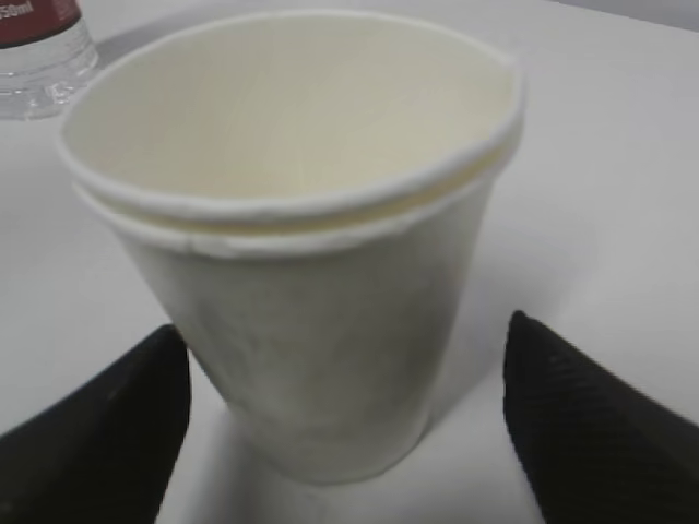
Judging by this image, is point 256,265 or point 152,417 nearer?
point 256,265

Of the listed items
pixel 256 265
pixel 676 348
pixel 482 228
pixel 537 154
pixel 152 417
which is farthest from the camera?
pixel 537 154

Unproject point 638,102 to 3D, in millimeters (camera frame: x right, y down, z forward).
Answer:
(140, -68, 263)

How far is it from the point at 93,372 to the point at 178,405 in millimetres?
58

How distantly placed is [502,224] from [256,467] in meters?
0.121

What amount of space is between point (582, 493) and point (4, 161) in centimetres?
25.9

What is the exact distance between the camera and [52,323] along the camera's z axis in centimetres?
17.0

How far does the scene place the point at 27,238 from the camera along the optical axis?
0.201 metres

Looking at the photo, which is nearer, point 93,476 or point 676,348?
point 93,476

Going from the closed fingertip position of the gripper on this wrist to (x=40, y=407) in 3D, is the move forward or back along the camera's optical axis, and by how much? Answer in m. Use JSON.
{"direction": "forward", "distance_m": 0.026}

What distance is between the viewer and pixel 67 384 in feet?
0.500

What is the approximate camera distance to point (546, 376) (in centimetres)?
9.9

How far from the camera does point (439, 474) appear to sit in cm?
13.0

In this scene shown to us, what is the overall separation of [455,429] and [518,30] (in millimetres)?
278

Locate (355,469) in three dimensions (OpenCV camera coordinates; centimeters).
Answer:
(0.1, 5.3, 12.5)

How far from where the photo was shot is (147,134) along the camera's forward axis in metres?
0.104

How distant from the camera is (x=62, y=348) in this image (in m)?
0.162

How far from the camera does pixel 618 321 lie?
0.535 feet

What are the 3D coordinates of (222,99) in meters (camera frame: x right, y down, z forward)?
(-0.029, -0.032, 0.119)

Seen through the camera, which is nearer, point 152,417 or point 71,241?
point 152,417

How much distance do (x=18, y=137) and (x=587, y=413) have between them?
0.890ft

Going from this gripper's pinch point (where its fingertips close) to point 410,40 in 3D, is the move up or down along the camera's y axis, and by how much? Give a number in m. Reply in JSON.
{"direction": "up", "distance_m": 0.069}

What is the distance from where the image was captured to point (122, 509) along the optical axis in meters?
0.087

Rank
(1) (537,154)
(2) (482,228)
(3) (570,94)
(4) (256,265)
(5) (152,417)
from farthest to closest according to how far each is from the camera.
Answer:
(3) (570,94)
(1) (537,154)
(2) (482,228)
(5) (152,417)
(4) (256,265)

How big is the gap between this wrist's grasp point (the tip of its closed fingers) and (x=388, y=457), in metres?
0.028

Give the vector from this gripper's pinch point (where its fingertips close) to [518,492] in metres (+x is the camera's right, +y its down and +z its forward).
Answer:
(0.040, 0.033, 0.005)
